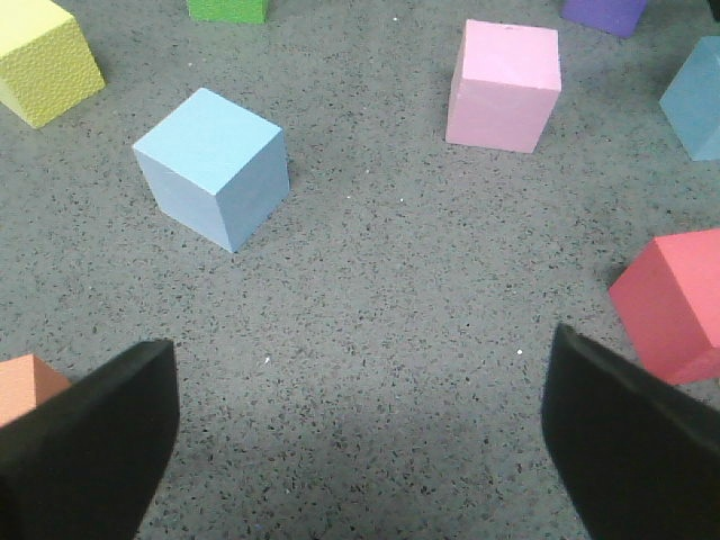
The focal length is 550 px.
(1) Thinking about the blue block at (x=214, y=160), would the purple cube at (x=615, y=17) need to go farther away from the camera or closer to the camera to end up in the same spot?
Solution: Closer
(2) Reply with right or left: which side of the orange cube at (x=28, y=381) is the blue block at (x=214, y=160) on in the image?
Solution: Right
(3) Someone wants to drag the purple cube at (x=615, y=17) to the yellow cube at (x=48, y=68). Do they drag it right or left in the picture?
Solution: Left
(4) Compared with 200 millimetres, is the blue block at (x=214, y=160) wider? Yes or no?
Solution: No
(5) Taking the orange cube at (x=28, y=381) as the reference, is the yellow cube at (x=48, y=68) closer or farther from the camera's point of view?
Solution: Farther
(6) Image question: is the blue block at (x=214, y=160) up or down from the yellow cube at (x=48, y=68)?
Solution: Down
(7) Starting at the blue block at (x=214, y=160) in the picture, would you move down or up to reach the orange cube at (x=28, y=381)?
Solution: Down
